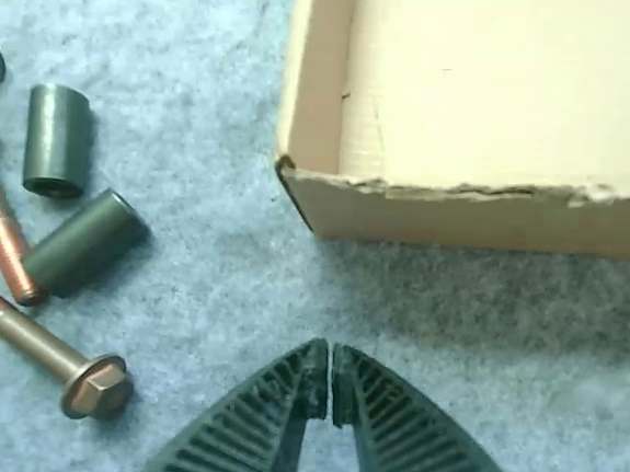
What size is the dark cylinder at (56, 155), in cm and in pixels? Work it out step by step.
Actual size ≈ 3.8 cm
Endpoints: (53, 197), (63, 87)
Apparent size = √((63 - 53)² + (197 - 87)²) = 110 px
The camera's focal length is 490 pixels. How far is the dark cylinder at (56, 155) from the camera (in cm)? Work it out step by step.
Depth = focal length · actual size / apparent size = 490 · 3.8 / 110 = 16.9 cm
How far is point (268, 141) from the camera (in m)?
0.169
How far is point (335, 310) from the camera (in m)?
0.152
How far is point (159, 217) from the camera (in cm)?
16.5
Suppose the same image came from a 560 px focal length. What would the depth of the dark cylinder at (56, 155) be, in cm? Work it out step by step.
Depth = focal length · actual size / apparent size = 560 · 3.8 / 110 = 19.3 cm
